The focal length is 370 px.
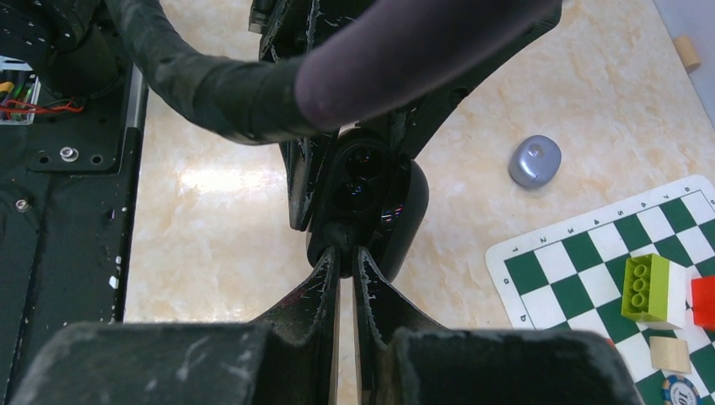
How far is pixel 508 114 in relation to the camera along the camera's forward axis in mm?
432

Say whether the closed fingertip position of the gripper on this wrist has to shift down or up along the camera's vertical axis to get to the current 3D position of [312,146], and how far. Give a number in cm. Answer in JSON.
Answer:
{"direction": "up", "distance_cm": 4.2}

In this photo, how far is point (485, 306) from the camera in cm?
34.7

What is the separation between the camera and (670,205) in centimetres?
42.8

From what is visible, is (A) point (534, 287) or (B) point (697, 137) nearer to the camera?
(A) point (534, 287)

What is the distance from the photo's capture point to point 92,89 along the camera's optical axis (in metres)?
0.328

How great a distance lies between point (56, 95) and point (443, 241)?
38.5 cm

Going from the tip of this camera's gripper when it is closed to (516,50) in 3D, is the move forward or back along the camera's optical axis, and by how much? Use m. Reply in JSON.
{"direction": "back", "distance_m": 0.030}

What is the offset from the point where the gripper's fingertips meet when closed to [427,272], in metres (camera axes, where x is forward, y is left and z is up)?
(0.200, -0.071, -0.044)

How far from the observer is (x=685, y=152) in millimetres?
464

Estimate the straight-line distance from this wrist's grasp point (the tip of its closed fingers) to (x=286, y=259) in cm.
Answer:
19.2

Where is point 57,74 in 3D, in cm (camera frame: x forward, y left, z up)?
(29.8, 24.8, 10.8)

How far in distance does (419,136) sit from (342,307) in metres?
0.217

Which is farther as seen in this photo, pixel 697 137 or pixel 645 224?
pixel 697 137

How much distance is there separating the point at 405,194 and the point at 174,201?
27.1cm

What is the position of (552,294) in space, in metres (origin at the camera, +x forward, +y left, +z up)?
(0.363, -0.195, -0.090)

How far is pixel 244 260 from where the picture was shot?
0.323 metres

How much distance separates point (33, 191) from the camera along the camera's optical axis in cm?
30.5

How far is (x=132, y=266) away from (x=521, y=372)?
1.127 ft

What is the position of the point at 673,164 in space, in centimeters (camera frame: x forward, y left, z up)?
(45.3, -39.7, 5.0)

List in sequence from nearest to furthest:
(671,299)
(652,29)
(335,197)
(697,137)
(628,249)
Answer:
(335,197)
(671,299)
(628,249)
(697,137)
(652,29)

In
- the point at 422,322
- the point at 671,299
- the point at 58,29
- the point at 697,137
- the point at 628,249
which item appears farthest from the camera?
the point at 697,137

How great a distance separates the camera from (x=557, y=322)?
1.160ft

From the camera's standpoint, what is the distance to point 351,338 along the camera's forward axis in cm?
31.7

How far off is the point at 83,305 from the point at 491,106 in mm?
450

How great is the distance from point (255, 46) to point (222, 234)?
215 millimetres

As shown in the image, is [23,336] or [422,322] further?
[23,336]
